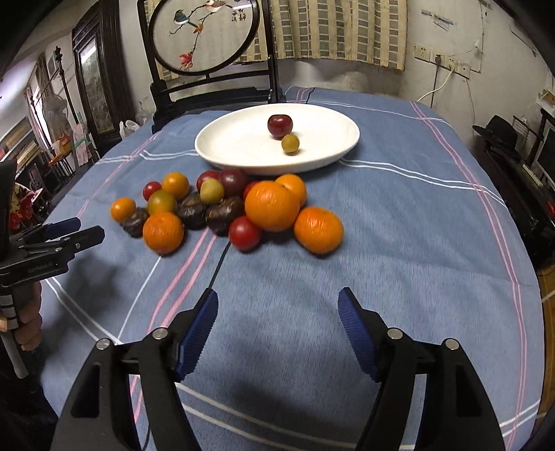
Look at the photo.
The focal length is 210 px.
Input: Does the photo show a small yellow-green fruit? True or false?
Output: True
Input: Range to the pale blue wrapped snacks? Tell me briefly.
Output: No pale blue wrapped snacks in view, so I can't say.
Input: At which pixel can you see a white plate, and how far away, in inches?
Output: (x=229, y=146), 12.6 inches
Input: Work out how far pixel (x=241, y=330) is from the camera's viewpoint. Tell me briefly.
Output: Depth: 5.7 inches.
